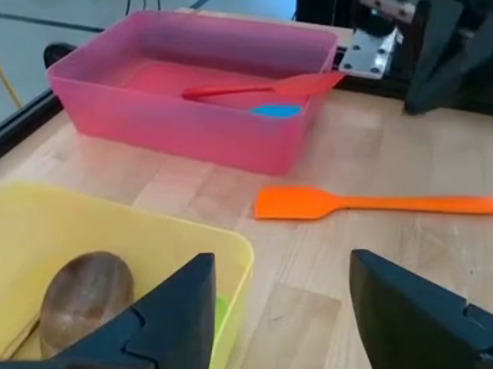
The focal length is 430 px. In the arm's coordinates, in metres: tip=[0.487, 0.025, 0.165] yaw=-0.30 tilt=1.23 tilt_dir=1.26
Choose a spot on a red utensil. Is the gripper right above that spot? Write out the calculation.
Red utensil: at (249, 87)
Spot straight below the gripper: below the picture
Error right in the picture: about 0.003 m
Error up in the picture: about 0.379 m
Picture right, in the arm's axes = (cos(yaw), sin(yaw)) = (cos(-0.30), sin(-0.30)) = (0.955, -0.296)
Picture up, in the arm's axes = (-sin(yaw), cos(yaw)) = (0.296, 0.955)
Move = error right * picture right + error up * picture up = 0.003 * (0.955, -0.296) + 0.379 * (0.296, 0.955) = (0.115, 0.361) m
Target = tip + move = (0.487, 0.025) + (0.115, 0.361) = (0.602, 0.386) m
Length of the move = sqrt(0.115^2 + 0.361^2) = 0.379 m
Lined up (within 0.02 m)? 0.379 >= 0.02, so no
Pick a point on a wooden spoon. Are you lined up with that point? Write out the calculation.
Wooden spoon: at (85, 295)
Spot straight below the gripper: below the picture
Error right in the picture: about -0.105 m
Error up in the picture: about 0.092 m
Picture right, in the arm's axes = (cos(yaw), sin(yaw)) = (cos(-0.30), sin(-0.30)) = (0.955, -0.296)
Picture up, in the arm's axes = (-sin(yaw), cos(yaw)) = (0.296, 0.955)
Move = error right * picture right + error up * picture up = -0.105 * (0.955, -0.296) + 0.092 * (0.296, 0.955) = (-0.073, 0.119) m
Target = tip + move = (0.487, 0.025) + (-0.073, 0.119) = (0.414, 0.144) m
Length of the move = sqrt((-0.073)^2 + 0.119^2) = 0.140 m
Lined up (within 0.02 m)? 0.140 >= 0.02, so no
